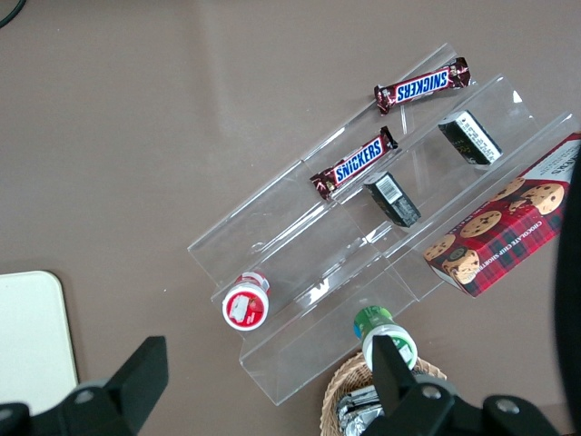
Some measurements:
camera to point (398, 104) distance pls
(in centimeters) 57 cm.
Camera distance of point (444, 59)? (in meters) 0.58 m.
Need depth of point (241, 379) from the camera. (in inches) 24 in.
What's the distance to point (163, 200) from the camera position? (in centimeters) 59 cm.
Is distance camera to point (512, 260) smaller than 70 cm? Yep.
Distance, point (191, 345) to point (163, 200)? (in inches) 10 in.
